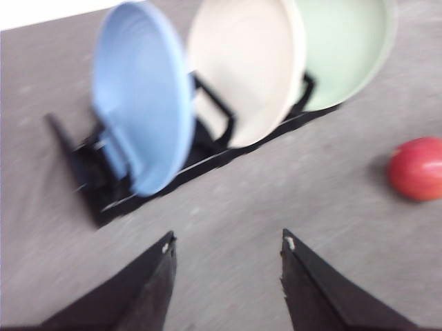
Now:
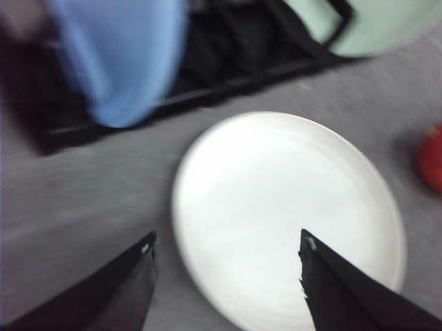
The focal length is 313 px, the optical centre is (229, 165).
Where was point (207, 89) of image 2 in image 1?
[213, 155]
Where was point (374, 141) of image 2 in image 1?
[354, 169]
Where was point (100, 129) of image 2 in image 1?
[139, 199]
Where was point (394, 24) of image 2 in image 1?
[344, 80]
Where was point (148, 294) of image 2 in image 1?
on the gripper
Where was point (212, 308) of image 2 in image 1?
[247, 324]
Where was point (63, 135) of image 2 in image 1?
[113, 208]
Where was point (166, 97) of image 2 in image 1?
[183, 166]
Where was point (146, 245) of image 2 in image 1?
on the gripper
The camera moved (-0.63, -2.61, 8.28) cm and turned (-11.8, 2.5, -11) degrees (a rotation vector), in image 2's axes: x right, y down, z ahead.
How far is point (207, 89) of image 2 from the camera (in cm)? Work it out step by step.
Match in image 1: (213, 155)
Lens distortion: small
With the camera's turn undone = (213, 155) rotated by (11.8, -2.5, 11) degrees = (207, 85)
Shift in y = 85 − 89 = -4 px, too small to triangulate
Depth ≈ 31.8 cm
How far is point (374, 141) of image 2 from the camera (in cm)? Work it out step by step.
Match in image 1: (354, 169)
Lens distortion: small
With the camera's turn undone = (354, 169) rotated by (11.8, -2.5, 11) degrees = (343, 127)
Shift in x = 343 − 374 = -31 px
Pixels from centre = 343 − 229 = 114 px
Depth = (focal length × move right − pixels from centre × move ahead) / shift = (313 × (-0.63) − 114 × 8.28) / (-31) = (-197.19 − 943.92) / (-31) = -1141.11 / (-31) = 36.8 cm
